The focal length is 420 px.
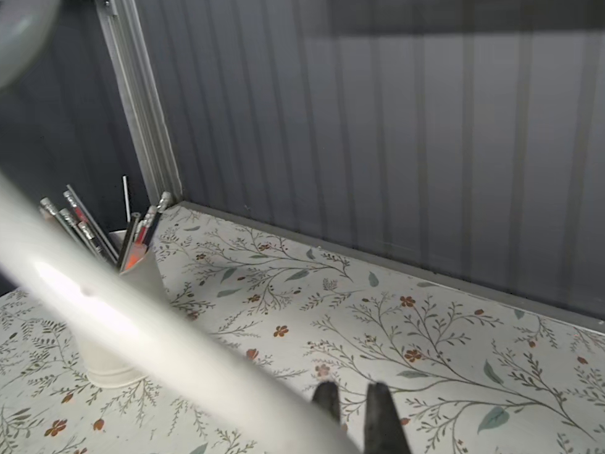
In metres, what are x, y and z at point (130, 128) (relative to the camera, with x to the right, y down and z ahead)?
(-0.310, -0.175, 0.801)

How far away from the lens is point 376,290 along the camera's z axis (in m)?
0.508

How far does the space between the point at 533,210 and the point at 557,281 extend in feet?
0.273

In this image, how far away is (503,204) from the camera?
17.46 inches

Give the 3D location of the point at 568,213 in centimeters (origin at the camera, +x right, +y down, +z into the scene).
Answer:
(27.8, -1.3, 40.0)

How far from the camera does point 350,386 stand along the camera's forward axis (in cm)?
40.2

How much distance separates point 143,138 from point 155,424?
1.756 ft

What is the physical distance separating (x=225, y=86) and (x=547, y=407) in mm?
578

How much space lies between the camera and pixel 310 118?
579 millimetres

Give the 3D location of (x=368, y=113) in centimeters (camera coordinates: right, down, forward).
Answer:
(8.6, -13.5, 50.9)

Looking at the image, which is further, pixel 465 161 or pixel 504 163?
pixel 465 161

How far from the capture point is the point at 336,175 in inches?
23.35

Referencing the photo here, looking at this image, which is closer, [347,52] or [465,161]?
[465,161]

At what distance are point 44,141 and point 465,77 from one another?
64.2 centimetres

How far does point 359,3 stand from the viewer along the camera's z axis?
45.3 centimetres

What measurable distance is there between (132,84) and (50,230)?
2.597 feet

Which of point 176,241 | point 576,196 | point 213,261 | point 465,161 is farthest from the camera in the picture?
point 176,241

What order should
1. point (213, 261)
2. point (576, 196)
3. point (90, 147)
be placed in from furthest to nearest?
point (90, 147), point (213, 261), point (576, 196)

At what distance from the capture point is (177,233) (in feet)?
2.335

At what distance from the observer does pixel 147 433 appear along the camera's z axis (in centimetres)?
40.7

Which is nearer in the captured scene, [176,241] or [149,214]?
[149,214]

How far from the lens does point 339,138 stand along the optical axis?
0.559 m

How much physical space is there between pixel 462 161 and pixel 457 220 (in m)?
0.073
